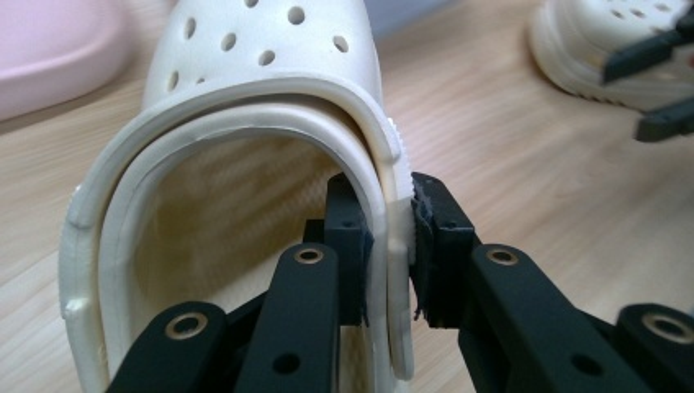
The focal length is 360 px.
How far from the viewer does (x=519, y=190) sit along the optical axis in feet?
0.898

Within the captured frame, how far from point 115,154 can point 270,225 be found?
0.356 feet

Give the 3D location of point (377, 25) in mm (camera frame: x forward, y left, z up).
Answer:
(295, -27, 142)

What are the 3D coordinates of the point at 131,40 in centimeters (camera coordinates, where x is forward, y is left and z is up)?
(23.8, 14.5, 10.5)

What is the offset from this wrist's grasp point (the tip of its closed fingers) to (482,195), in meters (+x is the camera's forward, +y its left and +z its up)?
(0.151, -0.091, 0.007)

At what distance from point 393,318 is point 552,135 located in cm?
28.3

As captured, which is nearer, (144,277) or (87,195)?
(87,195)

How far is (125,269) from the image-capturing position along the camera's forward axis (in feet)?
0.296

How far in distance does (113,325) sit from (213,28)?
0.089m

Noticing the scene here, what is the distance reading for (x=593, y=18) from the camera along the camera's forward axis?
284 millimetres

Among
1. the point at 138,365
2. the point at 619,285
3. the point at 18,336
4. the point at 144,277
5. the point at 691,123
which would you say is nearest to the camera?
the point at 138,365

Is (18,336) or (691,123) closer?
(18,336)

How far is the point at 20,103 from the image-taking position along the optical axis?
0.201m

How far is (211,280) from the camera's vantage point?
17.3cm

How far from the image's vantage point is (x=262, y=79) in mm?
83

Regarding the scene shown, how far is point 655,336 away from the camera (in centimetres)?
5.4

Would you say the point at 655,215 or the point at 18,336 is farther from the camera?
the point at 655,215

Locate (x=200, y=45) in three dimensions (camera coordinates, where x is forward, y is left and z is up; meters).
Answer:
(0.106, 0.044, 0.046)

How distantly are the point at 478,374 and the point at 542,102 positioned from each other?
0.317 m

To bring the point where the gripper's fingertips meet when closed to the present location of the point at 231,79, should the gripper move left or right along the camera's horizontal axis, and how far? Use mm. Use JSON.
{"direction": "left", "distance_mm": 38}

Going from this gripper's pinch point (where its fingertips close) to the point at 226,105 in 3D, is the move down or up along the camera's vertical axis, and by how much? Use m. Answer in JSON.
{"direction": "up", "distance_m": 0.028}

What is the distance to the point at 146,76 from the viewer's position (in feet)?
0.765

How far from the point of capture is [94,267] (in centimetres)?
8.8

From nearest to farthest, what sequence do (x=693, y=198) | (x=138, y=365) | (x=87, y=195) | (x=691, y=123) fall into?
(x=138, y=365), (x=87, y=195), (x=691, y=123), (x=693, y=198)

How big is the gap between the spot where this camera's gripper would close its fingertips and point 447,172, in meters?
0.165

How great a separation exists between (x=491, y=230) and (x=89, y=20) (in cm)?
30.0
